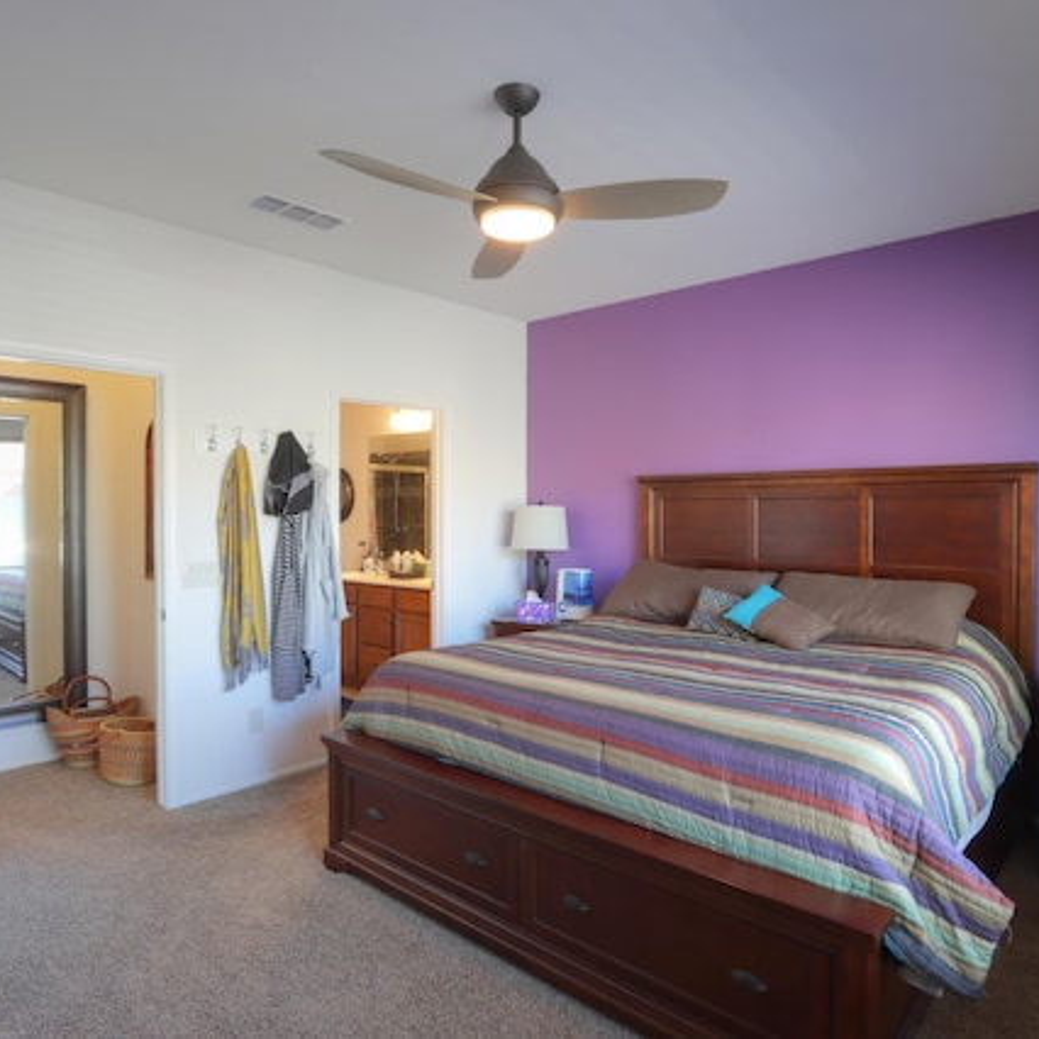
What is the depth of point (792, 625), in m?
3.39
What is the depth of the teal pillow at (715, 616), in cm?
374.2
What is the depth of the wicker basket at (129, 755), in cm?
395.3
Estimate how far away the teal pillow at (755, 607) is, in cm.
359.2
